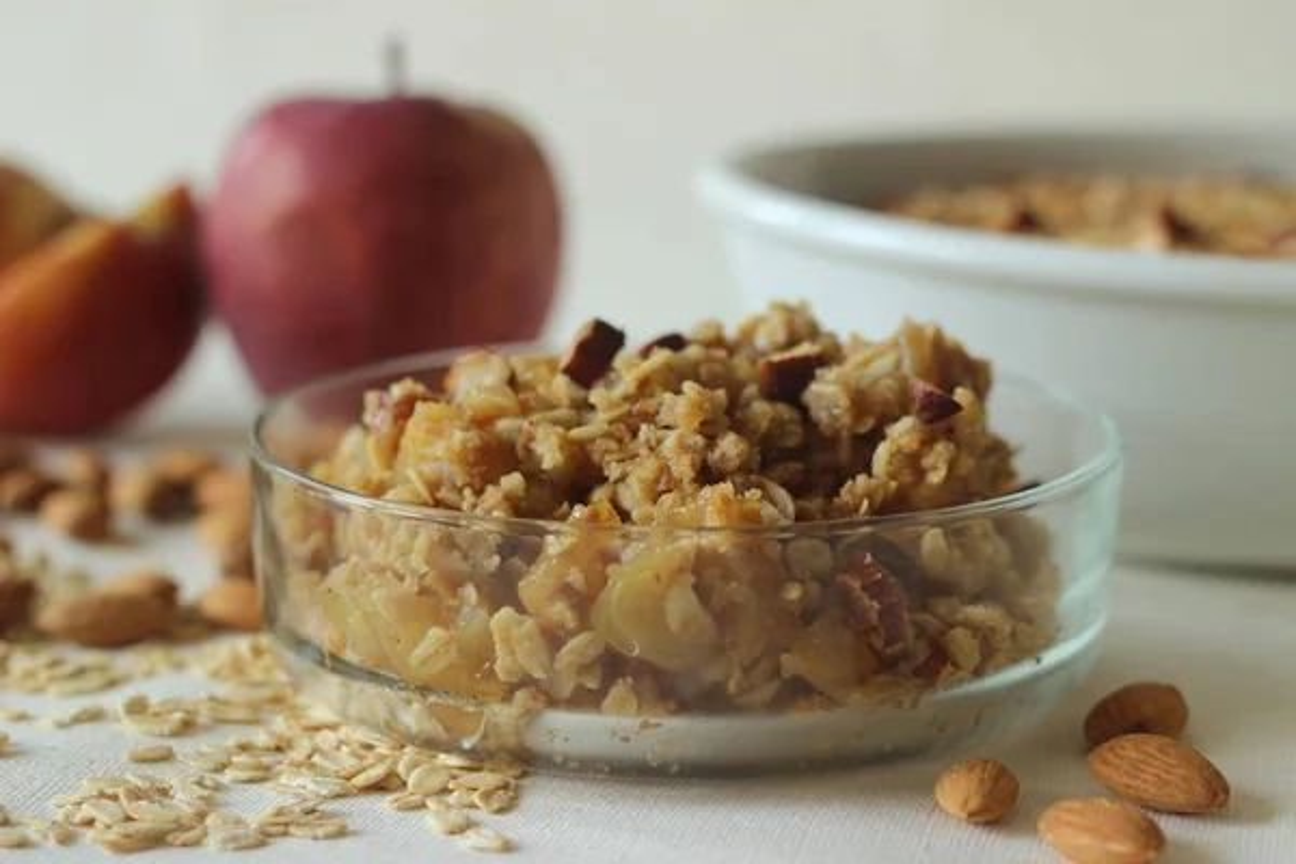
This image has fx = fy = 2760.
Not the length, the width: how wide is the red apple located at column 376, row 234? Use cm.
8.2
The almond located at column 1158, row 774, length end to end? Use cm.
2.1
What's the z-distance of the almond located at column 1158, row 774 from the camera? Use cm.
41.0
What's the camera depth reading for the red apple located at column 376, row 234? Use cm.
62.8
